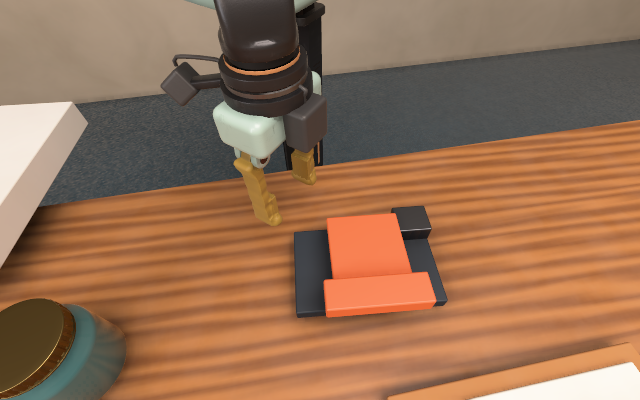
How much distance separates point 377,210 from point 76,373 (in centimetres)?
34.4

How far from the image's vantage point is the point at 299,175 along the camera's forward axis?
0.35 metres

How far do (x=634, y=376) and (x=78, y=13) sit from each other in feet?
7.42

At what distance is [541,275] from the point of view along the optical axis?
356 millimetres

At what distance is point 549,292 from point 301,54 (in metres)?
0.36

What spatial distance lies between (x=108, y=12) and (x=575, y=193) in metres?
2.07

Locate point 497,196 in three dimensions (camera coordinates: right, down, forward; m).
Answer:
(0.245, -0.005, 0.428)

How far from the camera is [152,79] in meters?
1.89

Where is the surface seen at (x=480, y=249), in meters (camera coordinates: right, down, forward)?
(0.196, 0.060, 0.377)

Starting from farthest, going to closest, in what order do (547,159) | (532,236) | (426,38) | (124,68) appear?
(426,38), (124,68), (547,159), (532,236)

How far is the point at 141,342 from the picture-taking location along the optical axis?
31.8cm

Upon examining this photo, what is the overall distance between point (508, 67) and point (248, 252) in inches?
94.46

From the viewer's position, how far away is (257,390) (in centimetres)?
29.0

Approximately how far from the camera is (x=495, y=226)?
0.40m

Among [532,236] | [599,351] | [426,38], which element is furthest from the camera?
[426,38]

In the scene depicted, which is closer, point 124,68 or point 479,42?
point 124,68

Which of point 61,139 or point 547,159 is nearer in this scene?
point 61,139

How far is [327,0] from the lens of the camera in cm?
172.4

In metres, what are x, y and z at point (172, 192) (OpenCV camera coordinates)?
(-0.211, -0.011, 0.441)

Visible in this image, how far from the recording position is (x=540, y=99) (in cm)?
186.9

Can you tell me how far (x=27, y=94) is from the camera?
5.972 ft

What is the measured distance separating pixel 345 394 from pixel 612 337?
0.28 meters

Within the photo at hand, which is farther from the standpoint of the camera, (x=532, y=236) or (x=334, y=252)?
(x=532, y=236)
